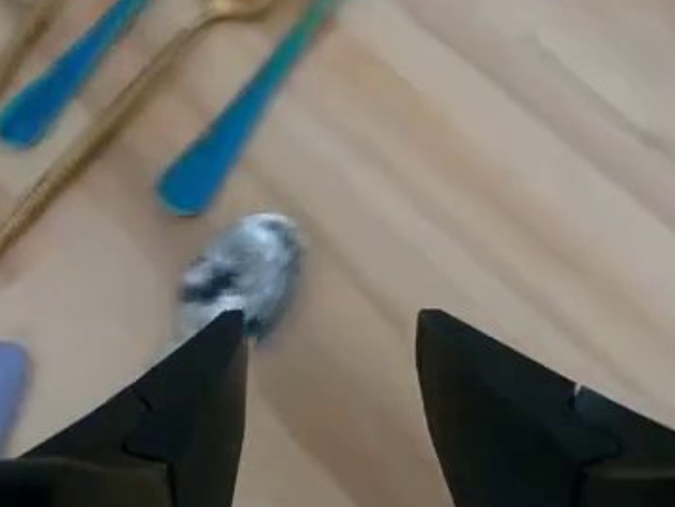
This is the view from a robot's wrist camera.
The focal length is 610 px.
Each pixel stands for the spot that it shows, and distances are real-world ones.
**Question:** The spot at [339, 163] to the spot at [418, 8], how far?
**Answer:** approximately 7.6 centimeters

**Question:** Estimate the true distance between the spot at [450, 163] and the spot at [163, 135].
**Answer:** approximately 10.8 centimeters

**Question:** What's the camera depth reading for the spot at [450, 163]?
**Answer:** approximately 23.0 centimeters

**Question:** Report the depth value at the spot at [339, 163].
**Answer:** approximately 22.8 centimeters

